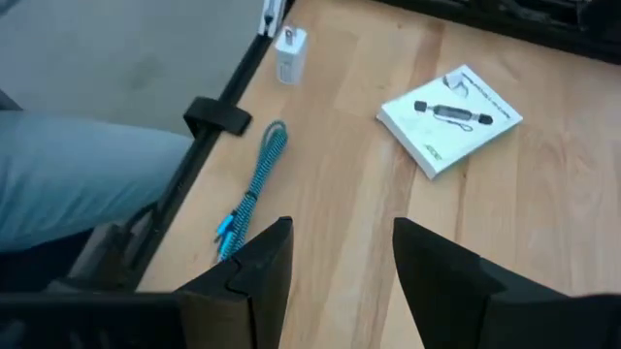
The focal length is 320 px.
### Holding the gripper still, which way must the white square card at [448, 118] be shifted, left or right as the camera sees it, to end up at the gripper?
Left.

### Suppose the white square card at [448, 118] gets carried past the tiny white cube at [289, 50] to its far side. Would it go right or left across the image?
Left.

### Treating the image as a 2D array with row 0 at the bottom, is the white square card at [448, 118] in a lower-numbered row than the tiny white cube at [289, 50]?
Yes.

